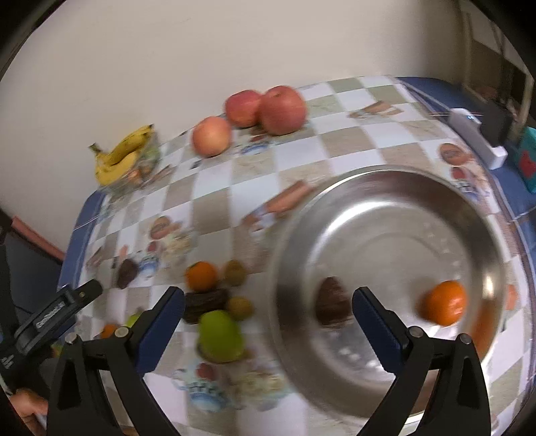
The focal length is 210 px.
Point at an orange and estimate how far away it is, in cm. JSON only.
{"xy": [201, 276], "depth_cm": 19.5}
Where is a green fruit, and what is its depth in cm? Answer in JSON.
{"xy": [220, 336], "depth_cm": 15.3}
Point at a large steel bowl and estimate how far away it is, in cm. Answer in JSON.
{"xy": [393, 230], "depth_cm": 17.7}
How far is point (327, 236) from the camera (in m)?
0.195
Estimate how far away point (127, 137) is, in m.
0.337
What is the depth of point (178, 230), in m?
0.276
